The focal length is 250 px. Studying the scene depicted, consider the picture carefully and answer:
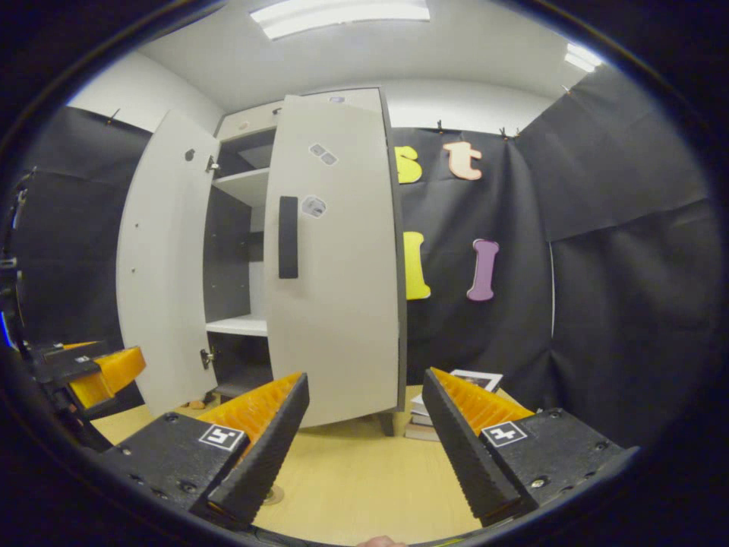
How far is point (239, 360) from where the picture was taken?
69.7 cm

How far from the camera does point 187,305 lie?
1.516ft

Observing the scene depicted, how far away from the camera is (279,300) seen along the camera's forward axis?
1.279 feet

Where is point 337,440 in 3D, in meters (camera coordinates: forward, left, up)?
(0.532, 0.072, -0.531)

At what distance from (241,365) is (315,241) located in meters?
0.615

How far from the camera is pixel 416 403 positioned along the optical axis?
1.817 feet

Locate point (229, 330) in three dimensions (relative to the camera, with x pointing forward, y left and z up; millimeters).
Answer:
(521, 333, -160)

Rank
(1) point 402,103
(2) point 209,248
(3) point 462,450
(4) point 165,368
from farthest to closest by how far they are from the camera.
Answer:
(1) point 402,103, (2) point 209,248, (4) point 165,368, (3) point 462,450

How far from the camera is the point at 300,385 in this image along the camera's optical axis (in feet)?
0.420

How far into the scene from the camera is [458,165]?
98.3 cm

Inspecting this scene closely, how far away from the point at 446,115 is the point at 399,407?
1.564 m

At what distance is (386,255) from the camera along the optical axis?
18.86 inches

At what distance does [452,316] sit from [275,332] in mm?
766

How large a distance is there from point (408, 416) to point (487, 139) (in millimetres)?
1459

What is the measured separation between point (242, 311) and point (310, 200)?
527 millimetres

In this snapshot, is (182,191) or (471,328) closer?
(182,191)

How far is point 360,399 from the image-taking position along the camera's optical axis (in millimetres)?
447

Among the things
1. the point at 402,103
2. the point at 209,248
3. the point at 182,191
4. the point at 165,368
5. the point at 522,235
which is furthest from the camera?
the point at 402,103

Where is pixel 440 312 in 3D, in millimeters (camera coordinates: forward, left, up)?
(947, -312, -180)

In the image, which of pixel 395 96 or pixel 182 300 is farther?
pixel 395 96

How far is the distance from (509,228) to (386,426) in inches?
39.34

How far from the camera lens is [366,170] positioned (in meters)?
0.467

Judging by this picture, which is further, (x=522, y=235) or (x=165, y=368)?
(x=522, y=235)
